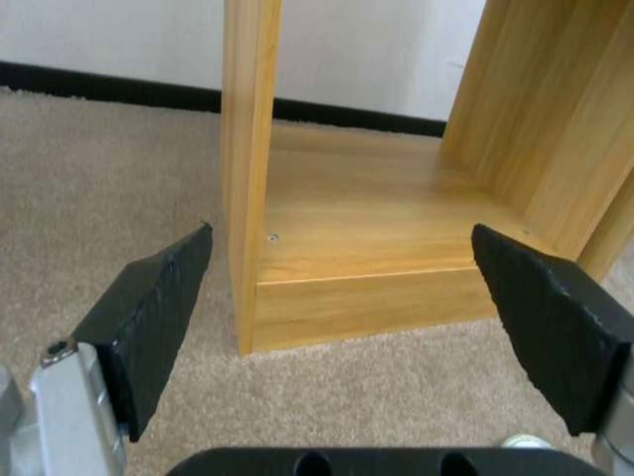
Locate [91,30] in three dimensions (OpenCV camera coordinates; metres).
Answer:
(-0.491, -0.338, 0.694)

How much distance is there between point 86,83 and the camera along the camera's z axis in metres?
0.727

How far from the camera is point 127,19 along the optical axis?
702mm

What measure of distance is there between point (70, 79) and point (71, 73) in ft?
0.036

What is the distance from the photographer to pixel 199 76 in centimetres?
79.4

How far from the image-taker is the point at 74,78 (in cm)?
71.7

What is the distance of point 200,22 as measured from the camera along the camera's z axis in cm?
74.6

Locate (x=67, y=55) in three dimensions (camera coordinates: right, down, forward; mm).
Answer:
(-547, -301, 699)

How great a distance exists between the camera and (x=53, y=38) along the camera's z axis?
68.0 centimetres

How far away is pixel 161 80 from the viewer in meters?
0.775

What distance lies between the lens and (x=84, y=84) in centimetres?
72.7

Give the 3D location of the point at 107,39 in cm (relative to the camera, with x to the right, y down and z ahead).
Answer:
(-46.6, -33.1, 70.9)

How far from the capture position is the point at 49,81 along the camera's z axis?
0.704 m
